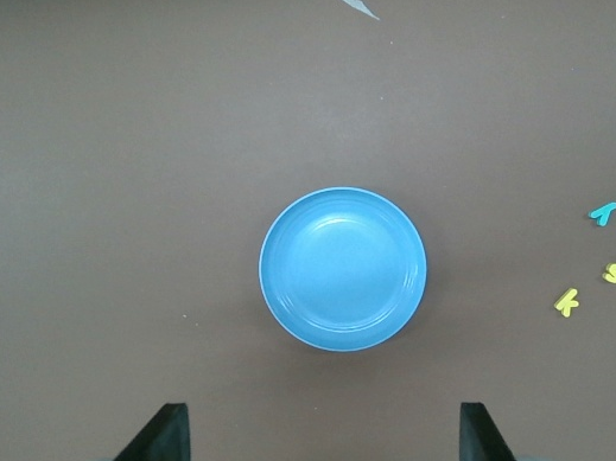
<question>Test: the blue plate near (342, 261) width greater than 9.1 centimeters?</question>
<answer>Yep.</answer>
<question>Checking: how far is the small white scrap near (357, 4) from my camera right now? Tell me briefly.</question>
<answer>The small white scrap near (357, 4) is at a depth of 53.5 centimeters.</answer>
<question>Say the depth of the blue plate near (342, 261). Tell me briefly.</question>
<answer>The blue plate near (342, 261) appears at a camera distance of 55.9 centimeters.</answer>
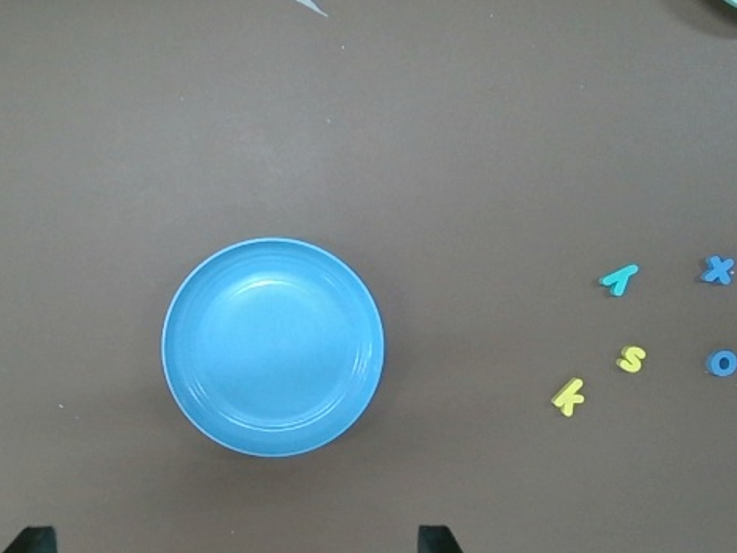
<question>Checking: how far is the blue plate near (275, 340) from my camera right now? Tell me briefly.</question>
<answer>The blue plate near (275, 340) is at a depth of 56.1 centimeters.</answer>
